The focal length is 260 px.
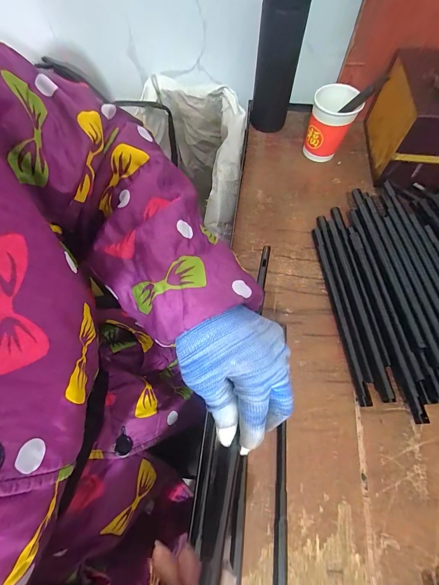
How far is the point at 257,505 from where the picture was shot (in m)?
0.239

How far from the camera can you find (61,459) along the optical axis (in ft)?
0.537

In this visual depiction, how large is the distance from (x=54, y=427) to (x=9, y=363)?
0.050 meters

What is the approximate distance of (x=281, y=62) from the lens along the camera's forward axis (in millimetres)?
483

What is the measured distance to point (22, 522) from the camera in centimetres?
14.0

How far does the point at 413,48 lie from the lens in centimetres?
39.2

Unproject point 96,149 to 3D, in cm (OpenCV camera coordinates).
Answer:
(-9.9, -11.6, 21.2)

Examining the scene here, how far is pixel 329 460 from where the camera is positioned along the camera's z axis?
25.5 centimetres

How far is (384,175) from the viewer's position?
1.331ft

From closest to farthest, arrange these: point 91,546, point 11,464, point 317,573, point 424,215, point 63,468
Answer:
point 11,464
point 63,468
point 317,573
point 91,546
point 424,215

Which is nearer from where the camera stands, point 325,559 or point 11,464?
point 11,464

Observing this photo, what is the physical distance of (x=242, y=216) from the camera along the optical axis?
0.391 metres

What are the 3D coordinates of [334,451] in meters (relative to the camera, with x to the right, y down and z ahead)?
(0.113, 0.157, 0.258)

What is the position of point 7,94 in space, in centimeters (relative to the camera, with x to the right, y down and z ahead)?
(-12.8, -12.0, 15.9)

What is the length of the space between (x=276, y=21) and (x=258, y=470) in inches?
22.96

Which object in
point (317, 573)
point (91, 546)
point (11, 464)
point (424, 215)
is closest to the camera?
point (11, 464)

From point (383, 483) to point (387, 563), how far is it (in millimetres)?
57

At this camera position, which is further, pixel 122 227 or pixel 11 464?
pixel 122 227

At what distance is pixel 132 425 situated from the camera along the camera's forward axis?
298 millimetres

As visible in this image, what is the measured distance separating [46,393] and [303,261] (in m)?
0.315

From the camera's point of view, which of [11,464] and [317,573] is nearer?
[11,464]

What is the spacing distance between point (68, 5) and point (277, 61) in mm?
359

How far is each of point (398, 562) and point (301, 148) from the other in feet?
1.770
